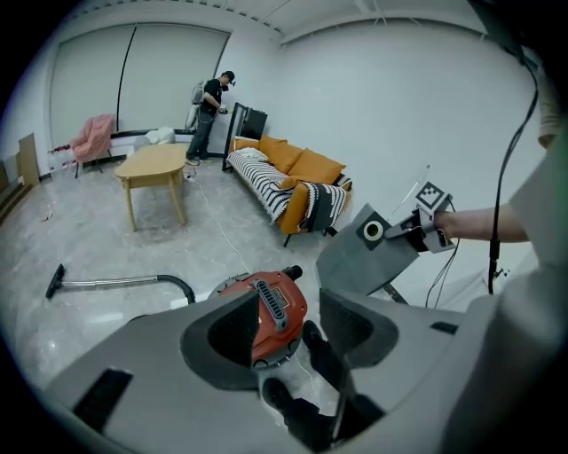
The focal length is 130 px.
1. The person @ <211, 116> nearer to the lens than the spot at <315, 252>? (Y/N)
N
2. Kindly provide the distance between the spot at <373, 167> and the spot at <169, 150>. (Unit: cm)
187.0
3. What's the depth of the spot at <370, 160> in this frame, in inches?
40.7
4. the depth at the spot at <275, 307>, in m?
0.286
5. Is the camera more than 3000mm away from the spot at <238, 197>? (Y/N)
N
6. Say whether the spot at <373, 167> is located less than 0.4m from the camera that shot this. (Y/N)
N
